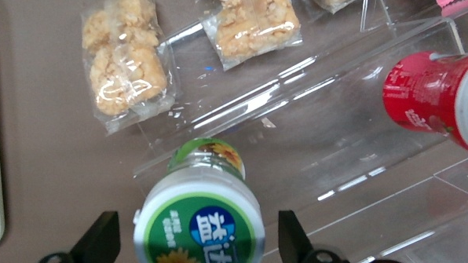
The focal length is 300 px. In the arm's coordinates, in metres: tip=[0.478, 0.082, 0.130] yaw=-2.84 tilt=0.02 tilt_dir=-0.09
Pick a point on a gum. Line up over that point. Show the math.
Gum: at (198, 235)
Spot straight below the gripper: (201, 216)
Error right in the picture ≈ 0.002 m
Error up in the picture ≈ 0.007 m, after correcting for the viewing angle (in raw pixels, the point is below the landing spot)
Picture right, in the arm's axes = (cos(yaw), sin(yaw)) = (cos(-2.84), sin(-2.84)) = (-0.955, -0.297)
Picture up, in the arm's axes = (-sin(yaw), cos(yaw)) = (0.297, -0.955)
Move = error right * picture right + error up * picture up = 0.002 * (-0.955, -0.297) + 0.007 * (0.297, -0.955) = (0.000, -0.007) m
Goal = tip + move = (0.478, 0.082) + (0.000, -0.007) = (0.478, 0.075) m
Length of the move = sqrt(0.000^2 + (-0.007)^2) = 0.007 m
Lined up already (within 0.02 m)? 0.007 < 0.02, so yes
